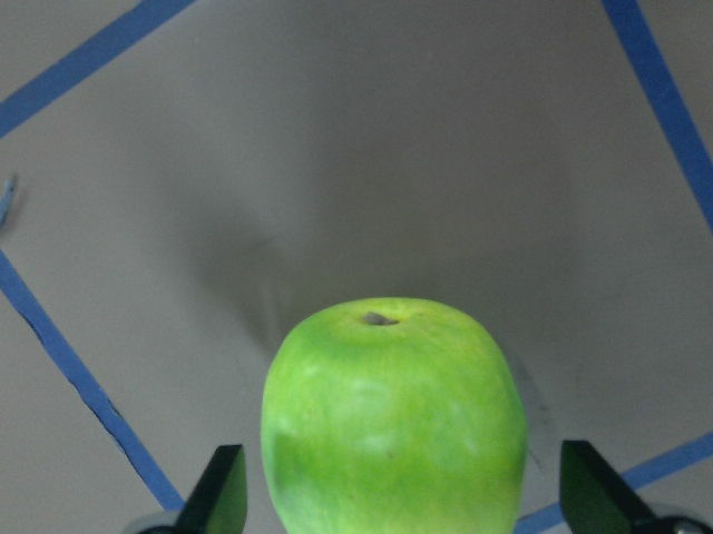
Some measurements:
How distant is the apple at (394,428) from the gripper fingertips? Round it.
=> Looks like 3 cm.
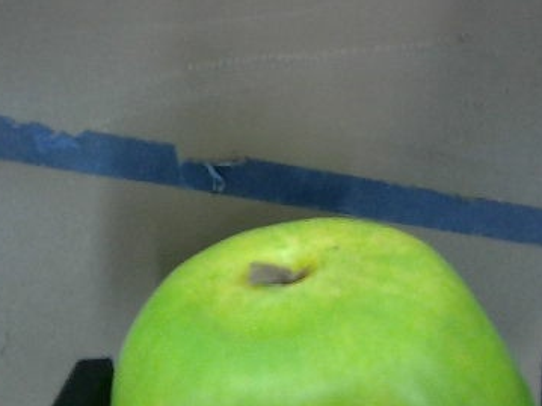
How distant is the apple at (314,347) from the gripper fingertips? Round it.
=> Looks like 4 cm.
